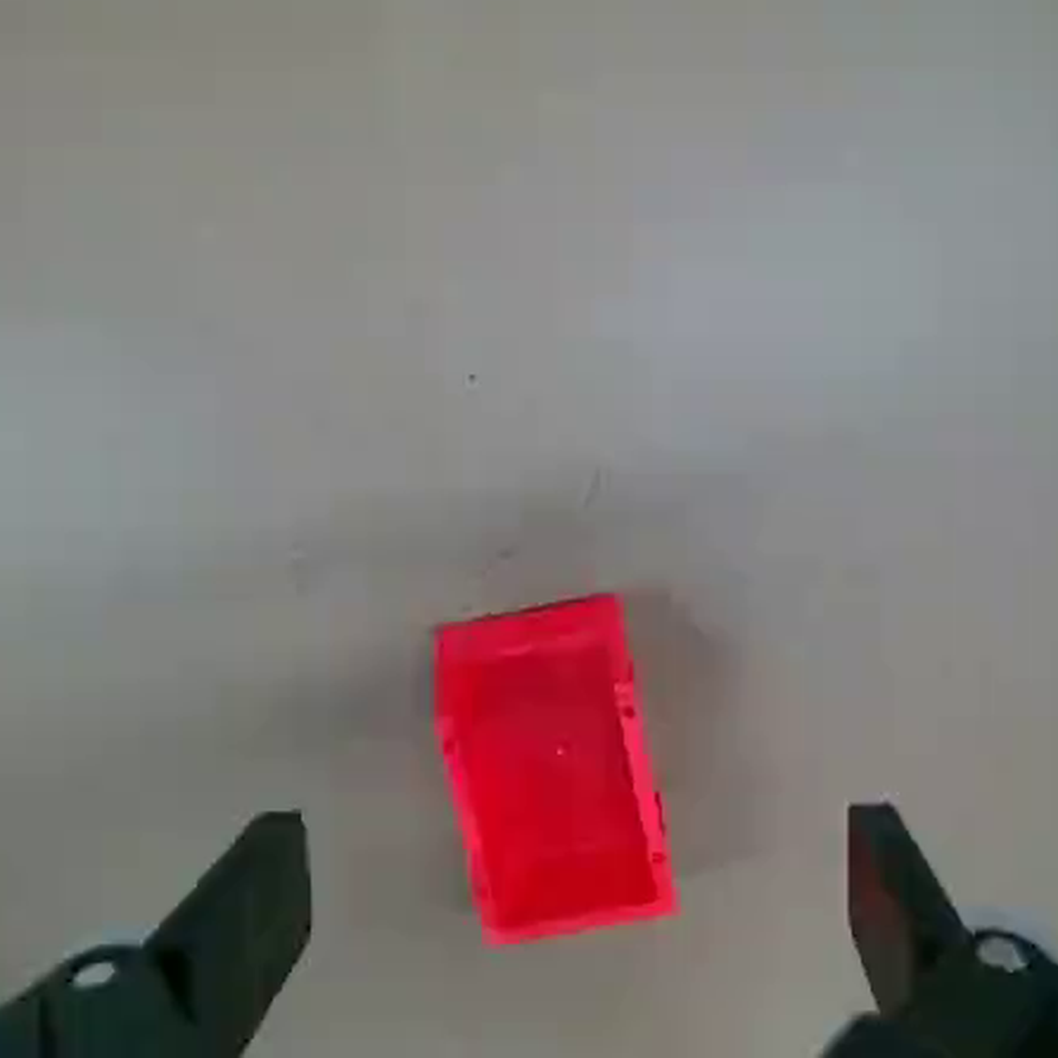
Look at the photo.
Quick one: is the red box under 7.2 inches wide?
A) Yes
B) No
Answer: A
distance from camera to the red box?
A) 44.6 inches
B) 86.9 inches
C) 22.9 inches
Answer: C
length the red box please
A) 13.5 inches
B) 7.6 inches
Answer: B
